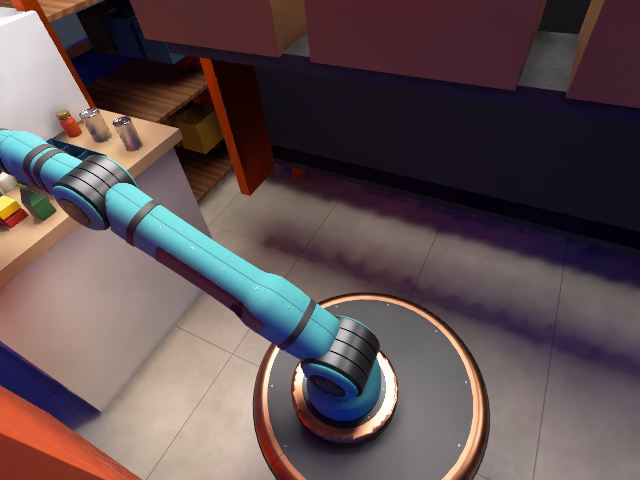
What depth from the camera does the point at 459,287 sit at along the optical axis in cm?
168.4

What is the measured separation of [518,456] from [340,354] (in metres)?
0.88

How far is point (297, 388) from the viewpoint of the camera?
0.95 m

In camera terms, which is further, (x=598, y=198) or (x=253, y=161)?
(x=253, y=161)

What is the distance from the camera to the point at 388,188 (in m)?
1.87

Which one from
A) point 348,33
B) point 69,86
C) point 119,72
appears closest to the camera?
point 348,33

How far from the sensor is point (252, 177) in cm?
173.2

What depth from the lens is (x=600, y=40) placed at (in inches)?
29.19

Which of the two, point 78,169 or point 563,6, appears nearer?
point 78,169

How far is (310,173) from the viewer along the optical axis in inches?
90.48

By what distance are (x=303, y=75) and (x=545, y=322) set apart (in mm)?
1384

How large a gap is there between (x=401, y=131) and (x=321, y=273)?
0.71 meters

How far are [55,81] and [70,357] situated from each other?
2.962ft

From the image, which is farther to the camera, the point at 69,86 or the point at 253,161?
the point at 253,161

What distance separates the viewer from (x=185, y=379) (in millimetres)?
1511

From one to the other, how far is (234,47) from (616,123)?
1183 millimetres

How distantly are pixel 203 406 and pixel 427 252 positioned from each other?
114.6 cm

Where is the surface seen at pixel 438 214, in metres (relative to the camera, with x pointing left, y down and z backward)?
(-0.599, -0.129, -1.986)

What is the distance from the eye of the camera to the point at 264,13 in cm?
102.5

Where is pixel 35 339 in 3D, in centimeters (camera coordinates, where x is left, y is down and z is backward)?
(81.5, 28.5, -112.5)

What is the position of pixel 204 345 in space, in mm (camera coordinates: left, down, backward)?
(471, 431, -1603)

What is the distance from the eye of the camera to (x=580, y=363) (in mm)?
1422

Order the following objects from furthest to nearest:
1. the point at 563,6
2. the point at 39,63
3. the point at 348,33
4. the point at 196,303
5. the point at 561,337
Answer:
the point at 196,303, the point at 561,337, the point at 39,63, the point at 563,6, the point at 348,33
